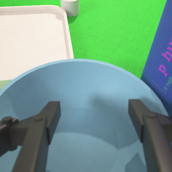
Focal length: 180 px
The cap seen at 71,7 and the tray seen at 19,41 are 9 cm apart.
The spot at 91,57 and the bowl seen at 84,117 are 8 cm apart.
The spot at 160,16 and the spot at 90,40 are 12 cm apart.
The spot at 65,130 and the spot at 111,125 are 3 cm apart.
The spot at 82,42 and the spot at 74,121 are 11 cm apart.
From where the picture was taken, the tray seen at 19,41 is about 20 cm away.
